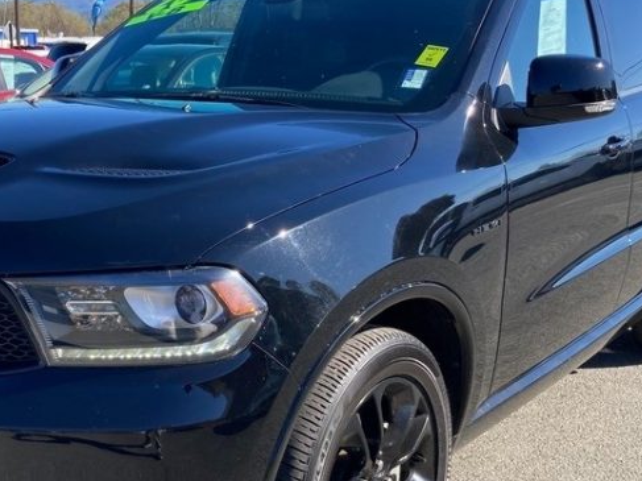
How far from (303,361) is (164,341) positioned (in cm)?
34

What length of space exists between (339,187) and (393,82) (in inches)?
34.0

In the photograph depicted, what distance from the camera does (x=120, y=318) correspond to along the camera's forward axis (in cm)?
202

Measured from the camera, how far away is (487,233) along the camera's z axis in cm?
292

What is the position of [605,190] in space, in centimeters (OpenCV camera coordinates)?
(104, -18, 374)

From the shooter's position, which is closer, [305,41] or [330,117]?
[330,117]

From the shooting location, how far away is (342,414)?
2298 mm

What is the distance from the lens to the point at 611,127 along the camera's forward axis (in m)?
3.80

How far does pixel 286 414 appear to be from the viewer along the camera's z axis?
216 cm

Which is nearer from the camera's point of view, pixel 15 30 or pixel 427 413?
pixel 427 413

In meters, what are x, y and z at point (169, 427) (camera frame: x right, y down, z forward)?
(-0.31, 0.38, 1.96)

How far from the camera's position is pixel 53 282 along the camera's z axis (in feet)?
6.61

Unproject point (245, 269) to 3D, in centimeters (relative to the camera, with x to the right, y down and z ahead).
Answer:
(-16, 6, 212)

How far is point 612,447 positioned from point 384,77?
1908mm

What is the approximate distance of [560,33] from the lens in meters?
3.72

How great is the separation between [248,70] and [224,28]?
381 mm

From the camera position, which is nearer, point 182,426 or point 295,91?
point 182,426

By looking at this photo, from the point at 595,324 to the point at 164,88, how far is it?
1.92 meters

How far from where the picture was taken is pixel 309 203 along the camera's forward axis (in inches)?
91.8

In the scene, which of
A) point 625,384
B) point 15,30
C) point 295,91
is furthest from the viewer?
point 15,30

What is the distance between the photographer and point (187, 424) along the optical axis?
1.97 m

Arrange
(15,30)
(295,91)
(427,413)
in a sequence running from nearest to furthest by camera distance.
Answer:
(427,413) < (295,91) < (15,30)

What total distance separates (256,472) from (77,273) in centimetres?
58
